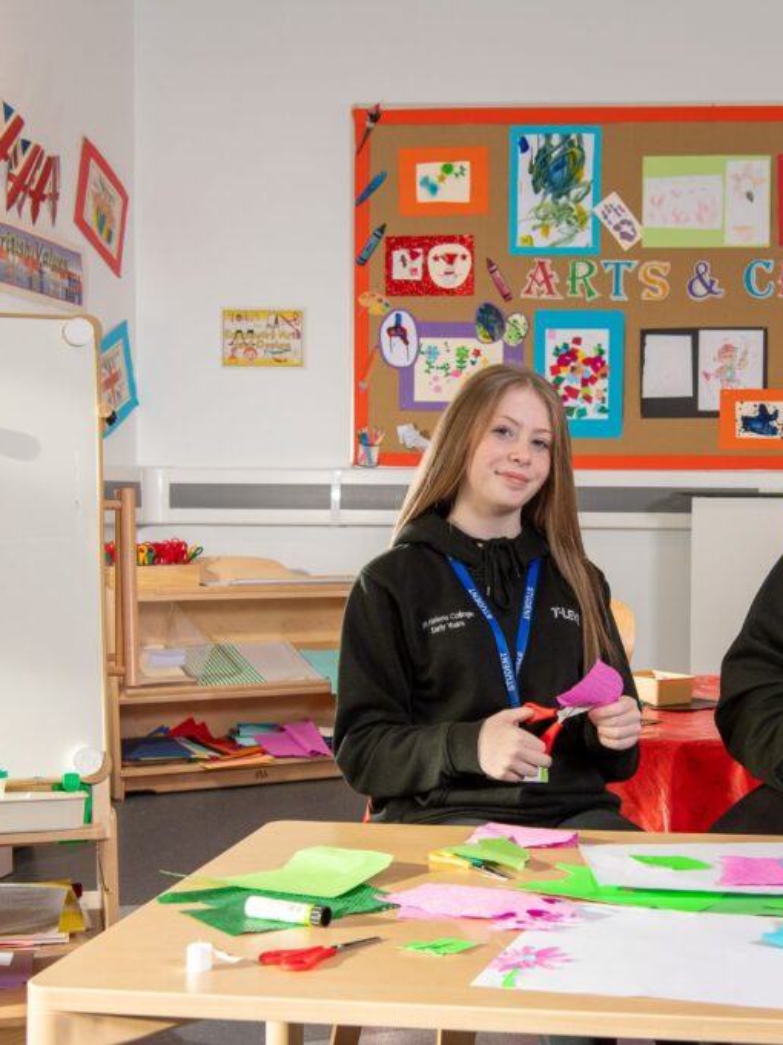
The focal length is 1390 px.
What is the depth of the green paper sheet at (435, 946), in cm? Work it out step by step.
Opposite edges: (405, 951), (474, 943)
True size: about 5.0 cm
Size in pixels = sqrt((474 - 405)^2 + (951 - 943)^2) = 69 px
Depth = focal length * true size / size in pixels = 1390 * 5.0 / 69 = 100.7 cm
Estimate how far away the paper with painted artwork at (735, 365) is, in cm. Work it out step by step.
Opposite edges: (714, 328), (714, 414)
True size: about 29.4 cm
Size in pixels = 414 - 328 = 86 px
Depth = focal length * true size / size in pixels = 1390 * 29.4 / 86 = 475.2 cm
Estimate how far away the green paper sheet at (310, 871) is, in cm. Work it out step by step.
Opposite edges: (227, 883), (393, 858)
True size: about 14.2 cm
Size in pixels = sqrt((393 - 227)^2 + (883 - 858)^2) = 168 px
Depth = focal length * true size / size in pixels = 1390 * 14.2 / 168 = 117.5 cm
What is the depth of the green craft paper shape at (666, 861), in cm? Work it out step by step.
Opposite edges: (637, 862), (709, 863)
True size: about 6.5 cm
Size in pixels = sqrt((709 - 637)^2 + (863 - 862)^2) = 72 px
Depth = focal length * true size / size in pixels = 1390 * 6.5 / 72 = 125.5 cm
